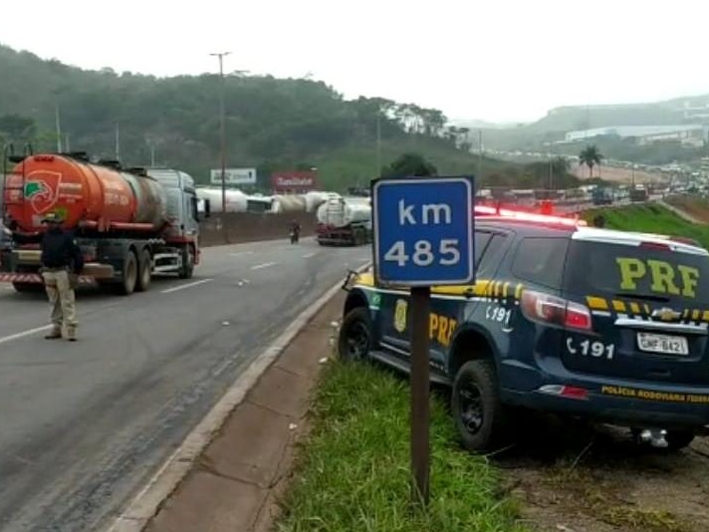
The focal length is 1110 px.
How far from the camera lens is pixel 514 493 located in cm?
703

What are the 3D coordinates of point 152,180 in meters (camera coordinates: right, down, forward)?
(-4.77, -2.01, 26.15)

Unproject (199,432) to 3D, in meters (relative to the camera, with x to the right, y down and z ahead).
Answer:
(-1.14, 1.23, 8.14)

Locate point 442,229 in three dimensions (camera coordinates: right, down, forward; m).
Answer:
(0.44, -0.18, 5.55)

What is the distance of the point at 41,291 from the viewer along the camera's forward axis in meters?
22.1

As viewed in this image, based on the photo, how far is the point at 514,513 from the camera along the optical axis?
20.8 ft

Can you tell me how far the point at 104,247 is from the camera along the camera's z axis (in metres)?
21.7

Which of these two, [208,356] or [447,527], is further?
[208,356]

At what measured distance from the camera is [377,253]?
5561 mm

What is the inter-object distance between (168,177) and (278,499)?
22.1 m

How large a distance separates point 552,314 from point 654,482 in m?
1.36

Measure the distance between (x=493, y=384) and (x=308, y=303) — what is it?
13.1 meters

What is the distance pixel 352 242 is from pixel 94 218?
35.5m

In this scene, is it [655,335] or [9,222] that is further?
[9,222]

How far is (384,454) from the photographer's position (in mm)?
6982

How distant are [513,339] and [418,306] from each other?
2.26 m

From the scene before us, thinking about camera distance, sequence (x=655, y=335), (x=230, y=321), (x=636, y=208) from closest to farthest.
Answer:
(x=655, y=335) < (x=230, y=321) < (x=636, y=208)

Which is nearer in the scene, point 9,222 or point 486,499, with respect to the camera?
point 486,499

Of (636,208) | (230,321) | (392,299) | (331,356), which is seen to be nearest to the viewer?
(392,299)

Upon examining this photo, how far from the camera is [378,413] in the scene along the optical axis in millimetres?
8229

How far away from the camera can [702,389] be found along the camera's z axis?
25.1 feet

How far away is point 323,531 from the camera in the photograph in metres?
5.65

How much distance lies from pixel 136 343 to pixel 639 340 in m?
8.18
